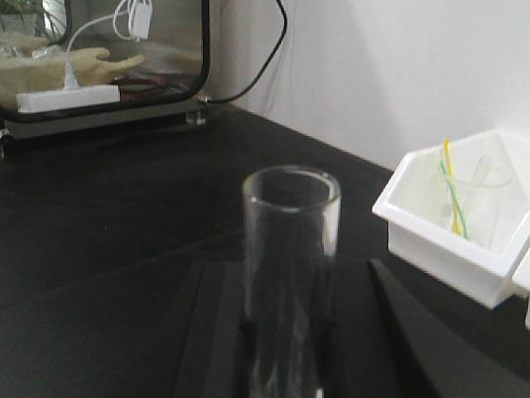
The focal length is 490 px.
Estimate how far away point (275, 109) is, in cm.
105.2
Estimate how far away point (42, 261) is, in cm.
54.9
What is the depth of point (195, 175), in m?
0.818
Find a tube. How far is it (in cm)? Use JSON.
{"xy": [291, 209], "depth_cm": 9.8}
